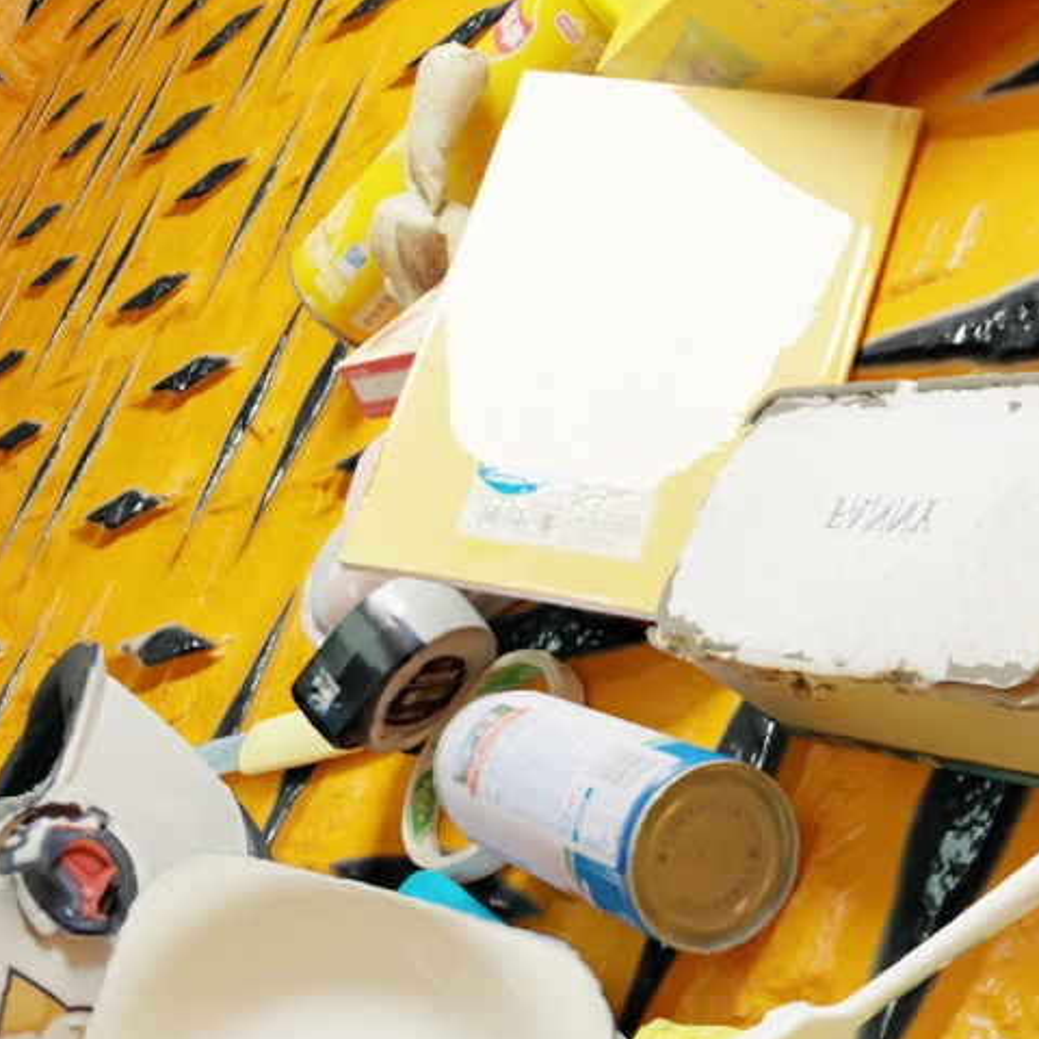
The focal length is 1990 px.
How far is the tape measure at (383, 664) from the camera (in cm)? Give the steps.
Edges: (467, 597), (325, 740)
Physical size ≈ 7.3 cm
Size in pixels = √((467 - 325)² + (740 - 597)²) = 202 px
Distance from the camera = focal length · physical size / size in pixels = 1990 · 7.3 / 202 = 71.9 cm
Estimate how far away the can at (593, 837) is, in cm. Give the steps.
Edges: (446, 724), (788, 895)
Physical size ≈ 11.2 cm
Size in pixels = √((788 - 446)² + (895 - 724)²) = 382 px
Distance from the camera = focal length · physical size / size in pixels = 1990 · 11.2 / 382 = 58.3 cm
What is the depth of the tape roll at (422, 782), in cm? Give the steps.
Edges: (540, 649), (432, 871)
Physical size ≈ 8.5 cm
Size in pixels = √((540 - 432)² + (871 - 649)²) = 247 px
Distance from the camera = focal length · physical size / size in pixels = 1990 · 8.5 / 247 = 68.5 cm
